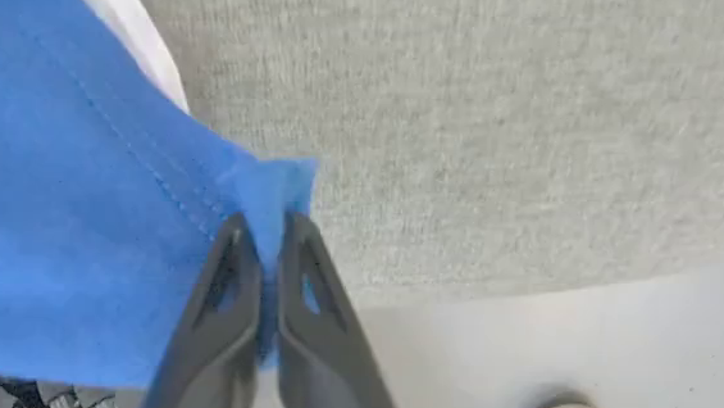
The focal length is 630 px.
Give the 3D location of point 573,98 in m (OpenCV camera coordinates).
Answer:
(0.057, -0.029, 0.183)

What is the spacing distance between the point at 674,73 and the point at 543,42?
41 mm

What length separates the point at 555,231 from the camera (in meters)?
0.195

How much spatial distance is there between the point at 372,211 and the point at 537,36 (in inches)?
2.49

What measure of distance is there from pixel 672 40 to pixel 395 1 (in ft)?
0.261

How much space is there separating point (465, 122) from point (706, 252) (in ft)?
0.289

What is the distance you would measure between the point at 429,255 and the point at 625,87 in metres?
0.071

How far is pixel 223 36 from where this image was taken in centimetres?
15.3

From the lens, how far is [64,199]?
0.124 m

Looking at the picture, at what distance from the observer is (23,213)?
12.3cm

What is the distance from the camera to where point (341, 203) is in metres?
0.174

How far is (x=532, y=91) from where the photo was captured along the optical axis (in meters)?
0.179

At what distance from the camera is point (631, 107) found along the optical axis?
188 mm

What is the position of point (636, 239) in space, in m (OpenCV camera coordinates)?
(0.082, 0.011, 0.204)

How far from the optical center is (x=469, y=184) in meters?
0.183

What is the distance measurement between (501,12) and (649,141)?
6.1cm

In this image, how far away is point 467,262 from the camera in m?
0.192

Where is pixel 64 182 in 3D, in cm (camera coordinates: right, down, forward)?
(-6.2, -0.4, 12.4)
